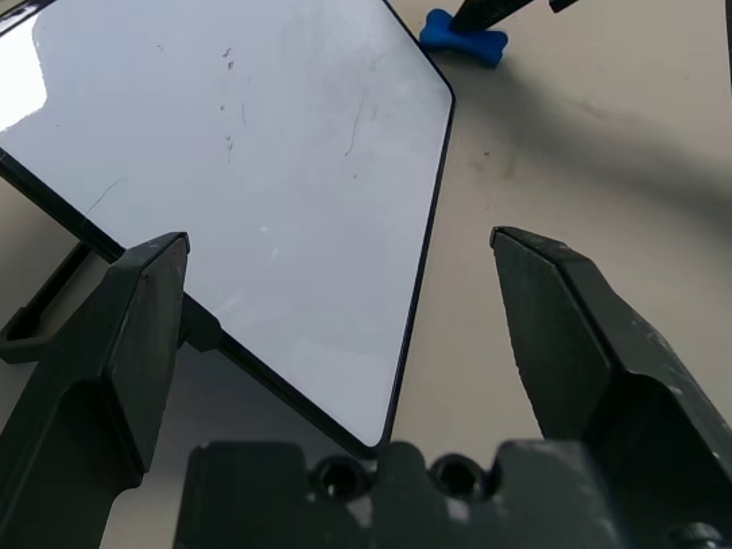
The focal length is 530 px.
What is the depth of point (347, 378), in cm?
21.5
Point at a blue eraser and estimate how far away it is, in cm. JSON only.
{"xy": [463, 41], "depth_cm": 43.5}
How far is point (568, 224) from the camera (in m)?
0.320
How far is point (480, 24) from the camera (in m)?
0.419
